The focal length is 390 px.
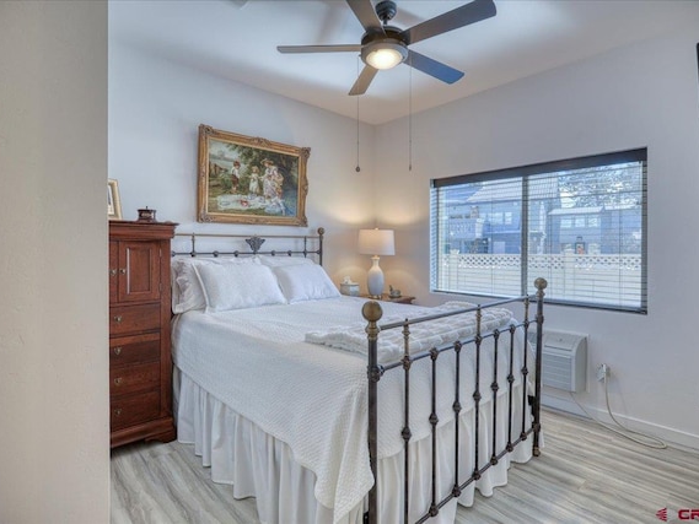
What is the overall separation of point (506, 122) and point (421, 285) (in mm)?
1758

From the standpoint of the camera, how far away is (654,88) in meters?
2.68

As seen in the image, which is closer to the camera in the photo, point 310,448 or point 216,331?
point 310,448

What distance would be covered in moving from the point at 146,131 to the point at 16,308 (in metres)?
2.67

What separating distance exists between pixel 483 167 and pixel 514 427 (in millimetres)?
2298

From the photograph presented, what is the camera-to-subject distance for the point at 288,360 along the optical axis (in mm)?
1698

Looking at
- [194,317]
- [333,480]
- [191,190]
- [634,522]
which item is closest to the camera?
[333,480]

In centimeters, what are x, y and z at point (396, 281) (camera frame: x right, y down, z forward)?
(53, 22, 441)

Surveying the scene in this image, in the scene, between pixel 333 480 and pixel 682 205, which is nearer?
pixel 333 480

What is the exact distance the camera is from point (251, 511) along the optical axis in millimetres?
1852

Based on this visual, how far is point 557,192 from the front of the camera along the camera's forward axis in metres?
3.22

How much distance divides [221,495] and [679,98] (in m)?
3.66

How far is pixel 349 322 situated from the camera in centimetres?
244

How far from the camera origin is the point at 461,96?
3.71m

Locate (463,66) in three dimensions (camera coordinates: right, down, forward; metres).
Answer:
(0.91, -1.56, 3.10)

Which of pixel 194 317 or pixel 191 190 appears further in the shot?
pixel 191 190

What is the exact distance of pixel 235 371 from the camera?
1.99 m

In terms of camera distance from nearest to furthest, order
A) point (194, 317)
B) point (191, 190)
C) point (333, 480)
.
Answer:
point (333, 480) → point (194, 317) → point (191, 190)

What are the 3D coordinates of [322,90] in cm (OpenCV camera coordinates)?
(-26, -160, 359)

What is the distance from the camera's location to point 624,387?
282cm

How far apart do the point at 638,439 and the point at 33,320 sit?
3367mm

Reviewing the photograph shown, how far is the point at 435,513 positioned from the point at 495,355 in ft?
2.68

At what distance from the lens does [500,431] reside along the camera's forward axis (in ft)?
7.02
